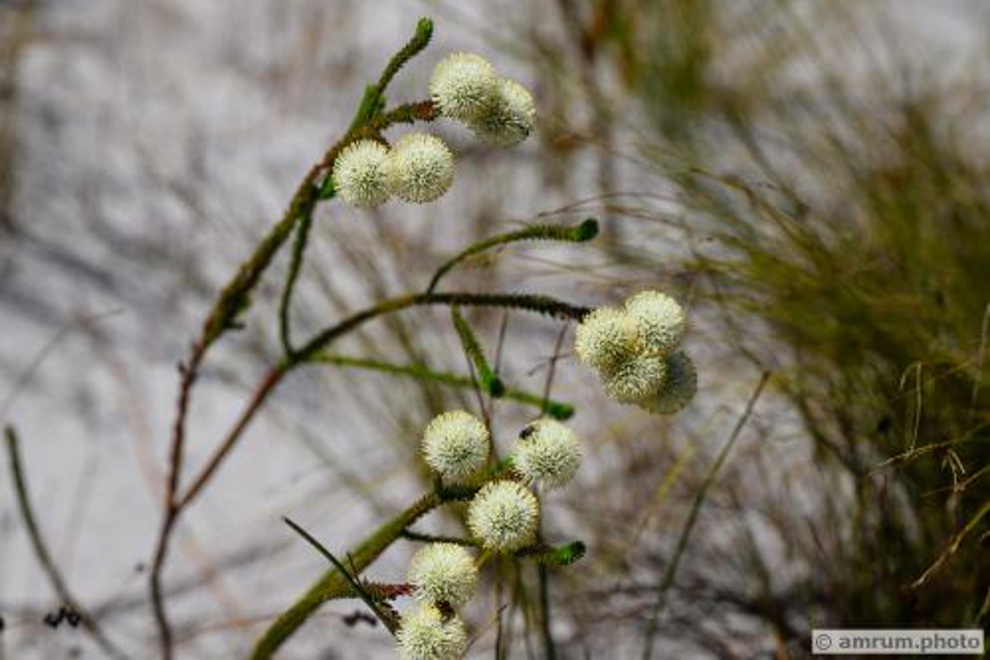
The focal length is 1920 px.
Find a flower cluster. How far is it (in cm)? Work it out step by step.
Location: (486, 522)
Edge pixels: (412, 659), (535, 421)
Size in pixels = sqrt((535 - 412)^2 + (659 - 421)^2) = 268 px
Real size ≈ 3.7 cm
Distance from the camera = focal length * real size / size in pixels = 1920 * 3.7 / 268 = 26.5 cm
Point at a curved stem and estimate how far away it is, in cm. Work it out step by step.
Location: (351, 326)
Edge pixels: (177, 504), (589, 310)
Size in pixels = sqrt((589 - 177)^2 + (504 - 310)^2) = 455 px
Real size ≈ 7.9 cm
Distance from the camera = focal length * real size / size in pixels = 1920 * 7.9 / 455 = 33.3 cm
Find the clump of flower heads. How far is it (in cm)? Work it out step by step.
Location: (428, 151)
Edge pixels: (343, 199), (517, 84)
Size in pixels = sqrt((517 - 343)^2 + (199 - 84)^2) = 209 px
Real size ≈ 3.0 cm
Distance from the camera = focal length * real size / size in pixels = 1920 * 3.0 / 209 = 27.6 cm
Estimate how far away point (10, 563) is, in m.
0.43
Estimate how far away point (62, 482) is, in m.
0.45
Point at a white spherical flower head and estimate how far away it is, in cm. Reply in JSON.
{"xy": [503, 516], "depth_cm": 26.6}
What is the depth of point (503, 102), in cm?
28.0
